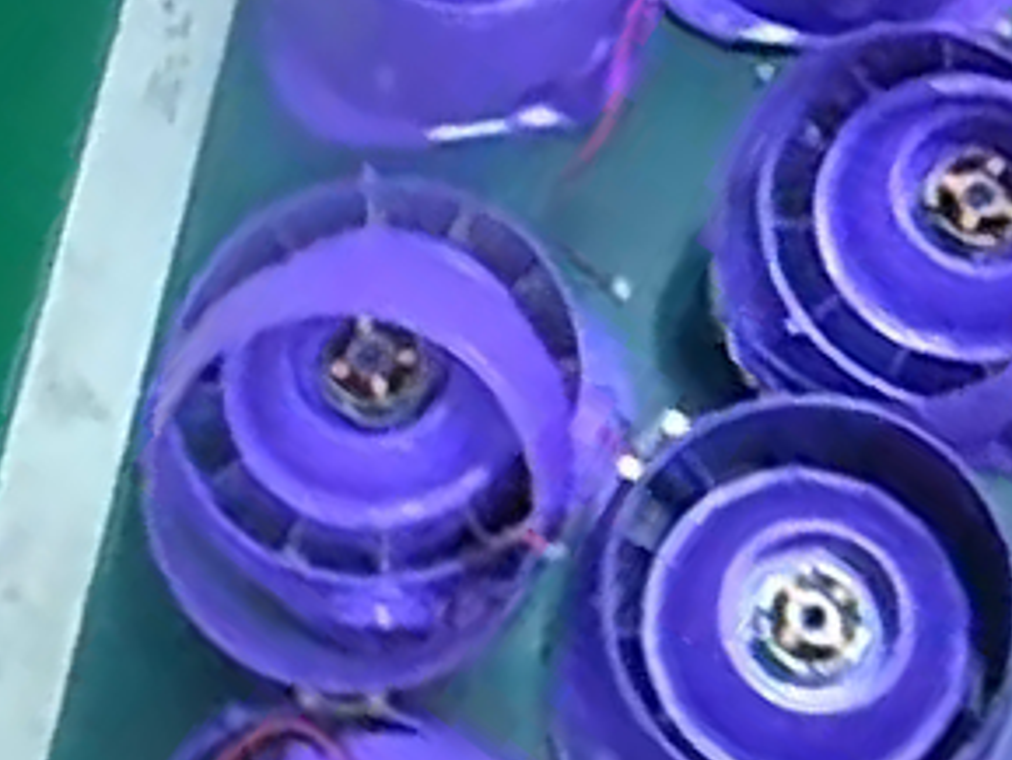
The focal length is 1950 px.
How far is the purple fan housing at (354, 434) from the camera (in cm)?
61.0
